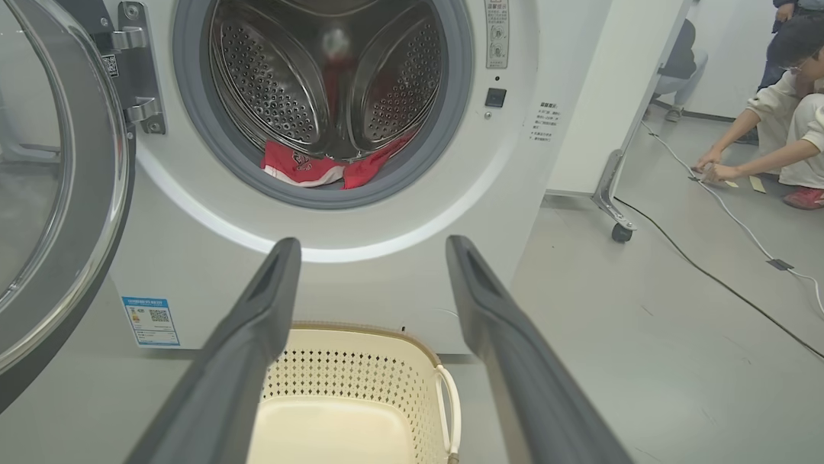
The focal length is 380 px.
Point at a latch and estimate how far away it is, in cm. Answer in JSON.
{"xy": [127, 60], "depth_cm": 37.3}
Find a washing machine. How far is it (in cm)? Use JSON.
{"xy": [181, 58], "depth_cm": 40.6}
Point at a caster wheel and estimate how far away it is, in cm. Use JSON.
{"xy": [622, 233], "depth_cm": 111.5}
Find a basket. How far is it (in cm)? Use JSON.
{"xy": [351, 409], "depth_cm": 57.0}
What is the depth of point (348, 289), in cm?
55.2
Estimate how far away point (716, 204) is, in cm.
147.7
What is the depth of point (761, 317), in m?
0.887
